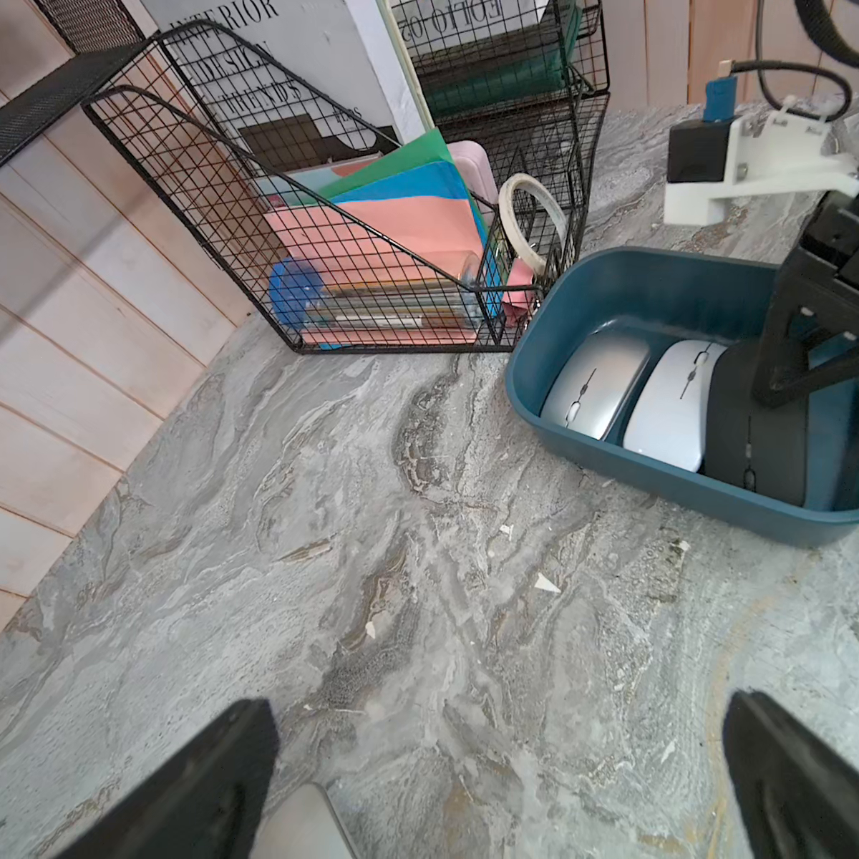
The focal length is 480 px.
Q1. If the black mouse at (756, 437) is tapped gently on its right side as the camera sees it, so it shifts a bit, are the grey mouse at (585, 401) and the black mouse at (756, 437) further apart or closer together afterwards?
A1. closer together

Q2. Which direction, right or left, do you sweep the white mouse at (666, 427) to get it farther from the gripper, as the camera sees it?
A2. right

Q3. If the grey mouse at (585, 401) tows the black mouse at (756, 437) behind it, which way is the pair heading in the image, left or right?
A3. left

